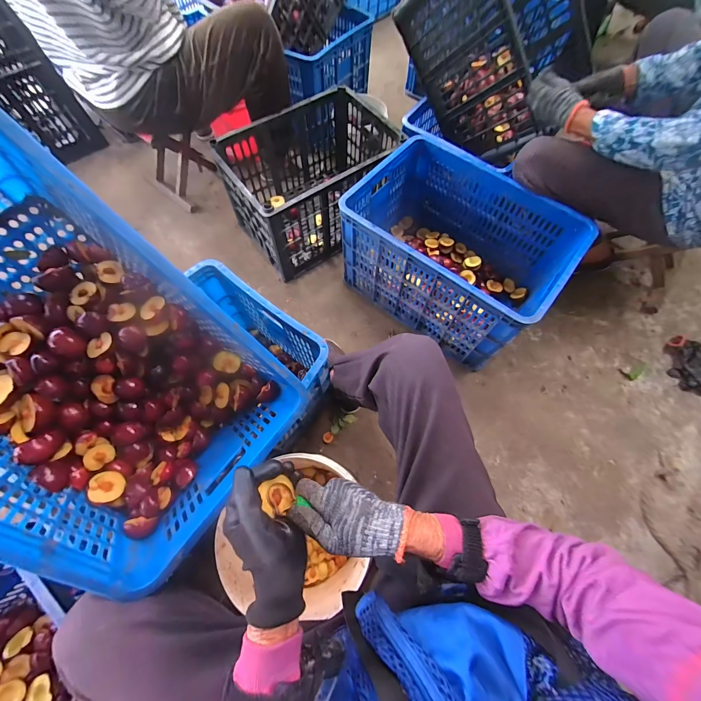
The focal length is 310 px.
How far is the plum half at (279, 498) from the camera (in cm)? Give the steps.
Opposite edges: (277, 476), (277, 517)
Real size ≈ 4.6 cm
Size in pixels = 517 - 476 = 41 px
Distance = focal length * real size / size in pixels = 310 * 4.6 / 41 = 34.8 cm
